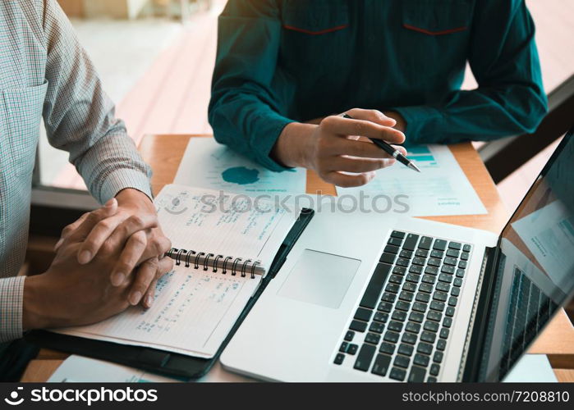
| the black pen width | 1.0 cm |
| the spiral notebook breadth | 23.0 cm |
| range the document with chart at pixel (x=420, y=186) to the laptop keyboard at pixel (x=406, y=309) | 33.8 cm |
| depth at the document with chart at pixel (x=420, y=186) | 124.5 cm |
